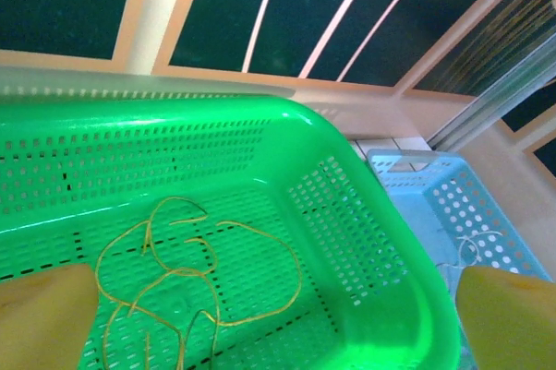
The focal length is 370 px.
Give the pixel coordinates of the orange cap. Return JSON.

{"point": null}

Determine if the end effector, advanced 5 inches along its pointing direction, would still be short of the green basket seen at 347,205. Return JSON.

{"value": true}

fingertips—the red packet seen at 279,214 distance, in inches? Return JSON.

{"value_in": null}

